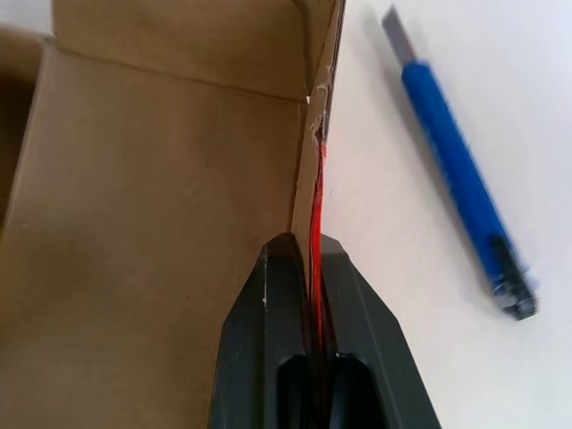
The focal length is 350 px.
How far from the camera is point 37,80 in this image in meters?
0.131

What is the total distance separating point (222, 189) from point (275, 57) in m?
0.047

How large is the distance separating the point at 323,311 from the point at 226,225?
0.064 metres

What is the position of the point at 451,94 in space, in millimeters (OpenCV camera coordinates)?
(79, -55, 161)

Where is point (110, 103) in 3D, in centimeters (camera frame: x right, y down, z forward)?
(-5.9, -3.9, 12.3)

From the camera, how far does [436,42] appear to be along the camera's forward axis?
16.4 cm

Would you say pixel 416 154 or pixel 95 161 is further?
pixel 416 154

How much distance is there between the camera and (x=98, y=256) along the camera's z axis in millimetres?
113

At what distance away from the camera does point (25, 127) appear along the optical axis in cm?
13.4

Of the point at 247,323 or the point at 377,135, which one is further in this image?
the point at 377,135

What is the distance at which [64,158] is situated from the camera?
11.7 cm

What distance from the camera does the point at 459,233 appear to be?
15.1cm

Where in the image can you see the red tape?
(317, 191)

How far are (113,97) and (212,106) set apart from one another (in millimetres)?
34

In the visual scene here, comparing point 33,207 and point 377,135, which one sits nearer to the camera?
point 33,207

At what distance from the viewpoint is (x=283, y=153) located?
129 mm

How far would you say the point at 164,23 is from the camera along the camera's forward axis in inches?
4.40

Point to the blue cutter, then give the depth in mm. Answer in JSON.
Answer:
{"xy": [456, 161], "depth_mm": 146}

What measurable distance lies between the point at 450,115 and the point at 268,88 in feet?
0.258
